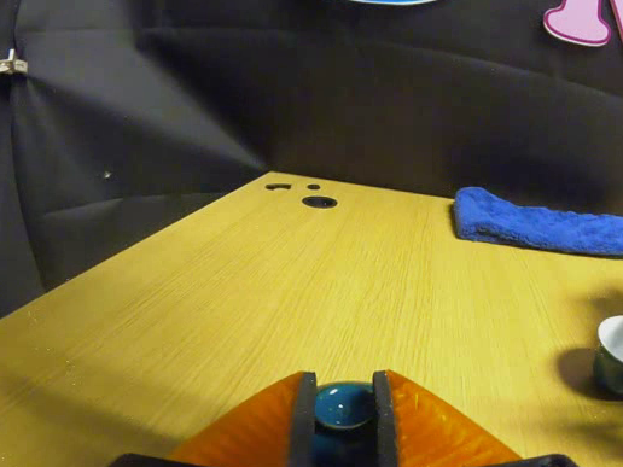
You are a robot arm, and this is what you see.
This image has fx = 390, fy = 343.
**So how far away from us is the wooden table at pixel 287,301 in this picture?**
about 0.335 meters

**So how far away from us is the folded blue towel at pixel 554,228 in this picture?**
about 0.514 meters

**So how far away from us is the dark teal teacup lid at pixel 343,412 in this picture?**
about 0.122 meters

